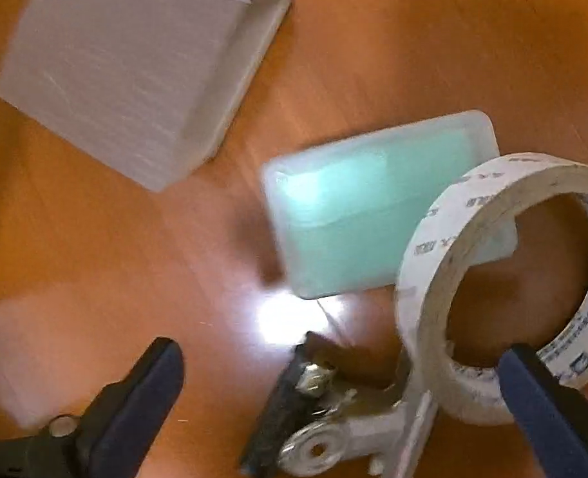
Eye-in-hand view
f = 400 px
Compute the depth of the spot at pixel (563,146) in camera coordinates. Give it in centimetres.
Estimated at 12.7cm.
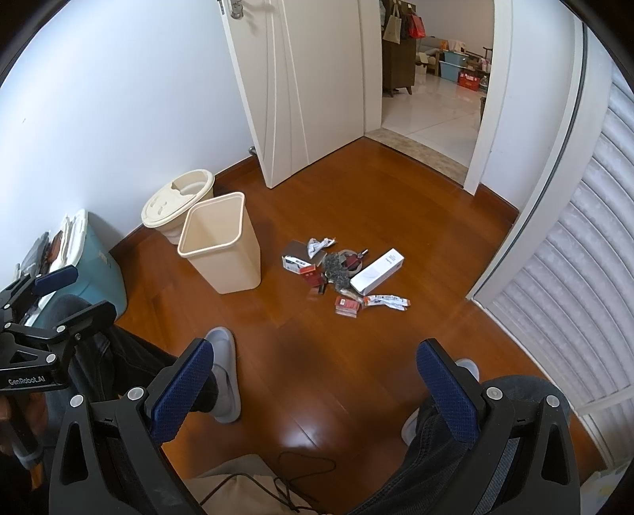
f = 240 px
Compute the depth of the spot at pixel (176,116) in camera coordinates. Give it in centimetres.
Estimated at 80.3cm.
